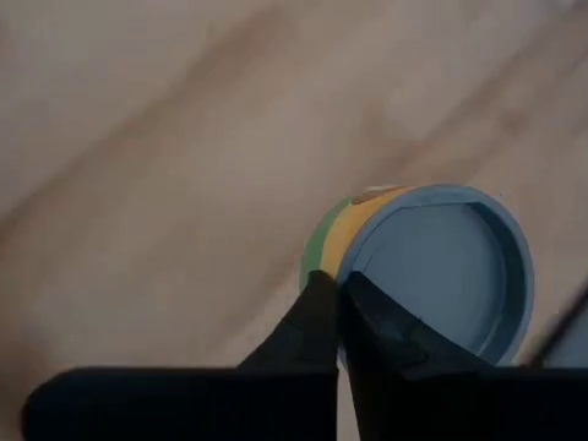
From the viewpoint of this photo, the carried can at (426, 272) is 4.7 inches away.
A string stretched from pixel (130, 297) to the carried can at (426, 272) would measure 7.2 inches.
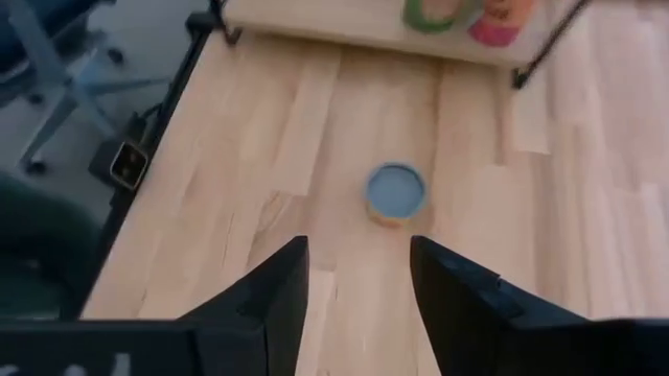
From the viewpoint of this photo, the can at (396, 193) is 14.6 inches away.
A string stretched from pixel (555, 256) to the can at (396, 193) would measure 7.1 inches.
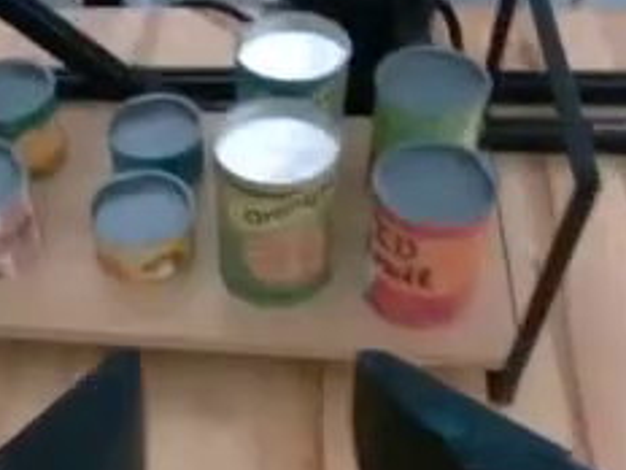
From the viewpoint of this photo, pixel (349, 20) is 23.1 inches away.
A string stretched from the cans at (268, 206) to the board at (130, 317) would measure 4.5 inches.
